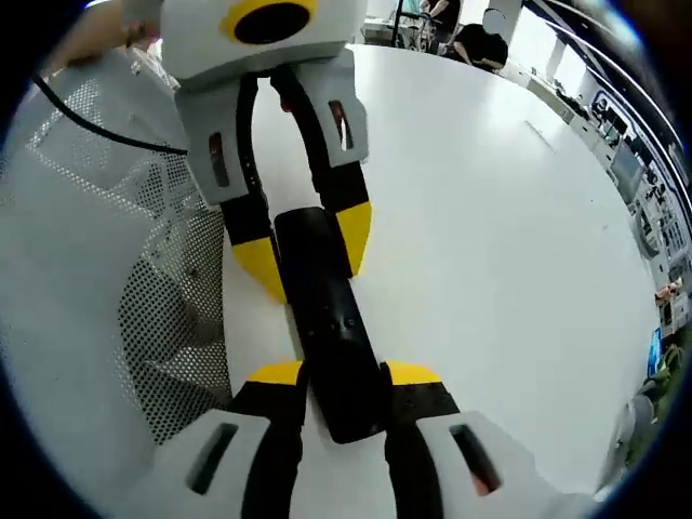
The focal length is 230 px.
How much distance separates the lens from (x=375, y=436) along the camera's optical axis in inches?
4.16

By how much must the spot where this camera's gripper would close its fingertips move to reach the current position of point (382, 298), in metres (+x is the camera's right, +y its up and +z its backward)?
(0.013, 0.030, -0.017)

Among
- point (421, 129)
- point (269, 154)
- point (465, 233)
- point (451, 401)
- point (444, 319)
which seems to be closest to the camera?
point (451, 401)

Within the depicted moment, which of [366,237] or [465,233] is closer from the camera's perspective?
[366,237]

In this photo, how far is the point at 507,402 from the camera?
11.0cm

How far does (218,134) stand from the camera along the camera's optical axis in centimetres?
8.0

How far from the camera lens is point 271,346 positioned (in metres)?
0.129

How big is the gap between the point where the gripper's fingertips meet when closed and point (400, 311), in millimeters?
36

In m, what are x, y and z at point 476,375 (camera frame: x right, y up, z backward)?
(0.090, -0.079, -0.122)

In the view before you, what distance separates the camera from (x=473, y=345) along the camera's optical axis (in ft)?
0.430

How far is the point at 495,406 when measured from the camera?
110 mm

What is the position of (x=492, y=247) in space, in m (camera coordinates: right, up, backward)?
(0.127, 0.011, -0.166)

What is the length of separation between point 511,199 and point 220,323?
11.61 inches

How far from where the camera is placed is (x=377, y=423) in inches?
3.83

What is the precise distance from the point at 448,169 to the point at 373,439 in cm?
24.2

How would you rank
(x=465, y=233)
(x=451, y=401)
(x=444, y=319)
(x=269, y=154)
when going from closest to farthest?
(x=451, y=401) → (x=444, y=319) → (x=465, y=233) → (x=269, y=154)

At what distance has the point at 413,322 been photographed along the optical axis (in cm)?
13.8

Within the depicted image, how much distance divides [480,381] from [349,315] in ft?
0.344

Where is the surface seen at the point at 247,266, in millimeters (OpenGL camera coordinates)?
(-52, -4, -114)

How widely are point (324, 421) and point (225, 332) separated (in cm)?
8.4

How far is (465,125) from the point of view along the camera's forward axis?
0.837ft

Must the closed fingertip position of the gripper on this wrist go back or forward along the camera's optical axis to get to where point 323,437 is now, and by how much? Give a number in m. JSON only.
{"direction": "back", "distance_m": 0.023}

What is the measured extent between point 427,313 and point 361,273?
2.05 inches

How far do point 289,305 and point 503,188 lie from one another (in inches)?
9.68

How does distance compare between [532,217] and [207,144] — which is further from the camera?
[532,217]

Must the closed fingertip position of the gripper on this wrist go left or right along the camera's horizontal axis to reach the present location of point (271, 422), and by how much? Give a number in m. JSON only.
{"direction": "left", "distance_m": 0.034}
